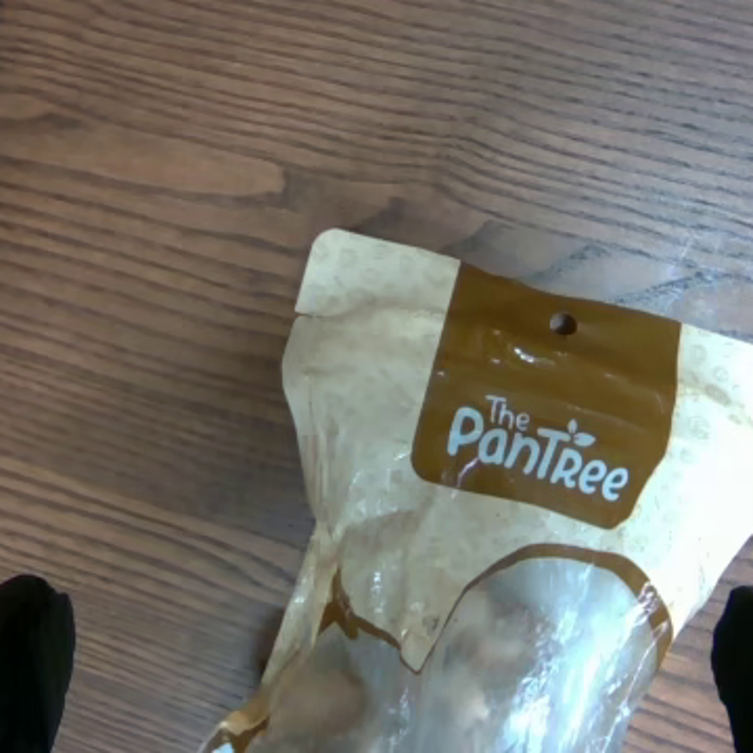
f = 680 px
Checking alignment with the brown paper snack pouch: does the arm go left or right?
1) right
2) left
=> 1
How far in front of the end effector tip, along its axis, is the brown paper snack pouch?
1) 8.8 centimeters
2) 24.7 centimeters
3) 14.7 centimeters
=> 1
